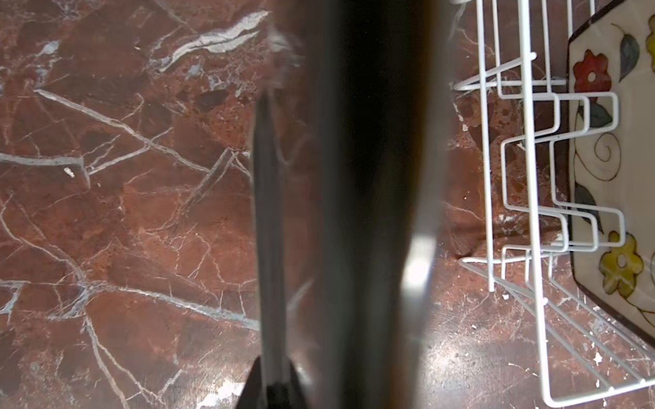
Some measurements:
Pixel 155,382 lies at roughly 286 mm from the camera.
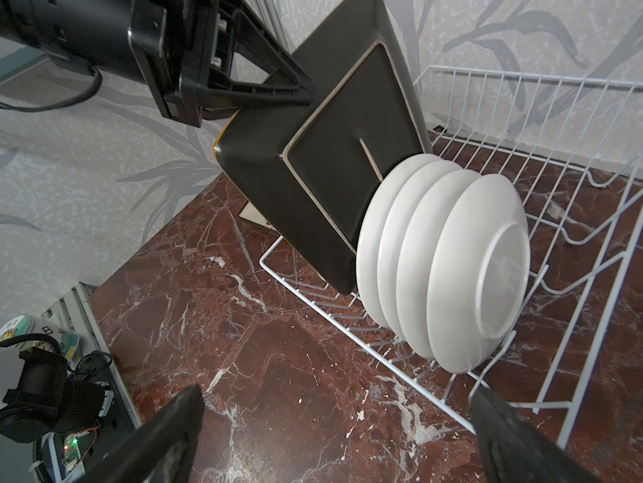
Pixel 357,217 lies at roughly 264 mm from the camera.
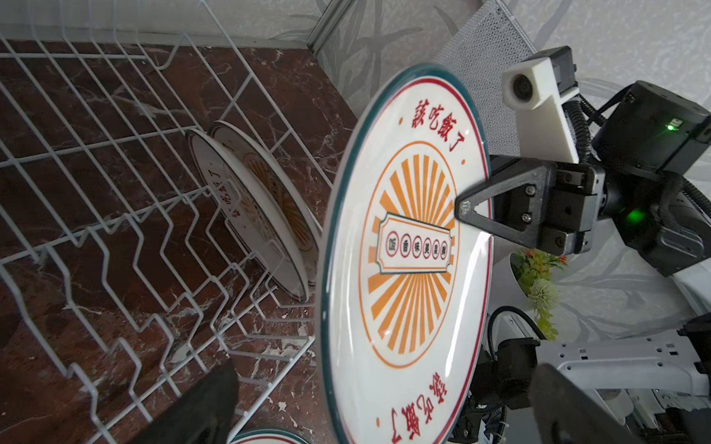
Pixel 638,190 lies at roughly 265 mm from the camera.
